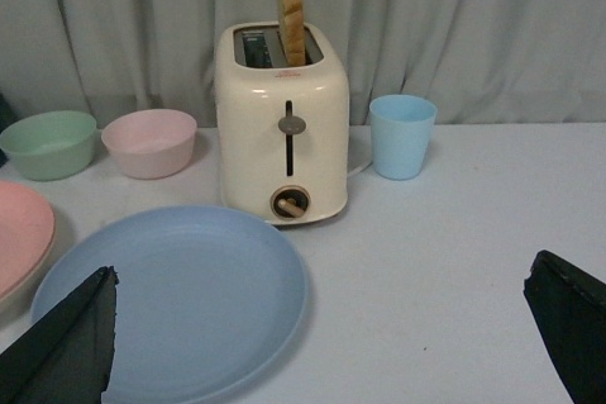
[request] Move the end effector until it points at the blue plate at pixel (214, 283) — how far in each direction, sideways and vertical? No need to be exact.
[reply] 5 cm to the left, then 26 cm down
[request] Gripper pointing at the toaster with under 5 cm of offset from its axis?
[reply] no
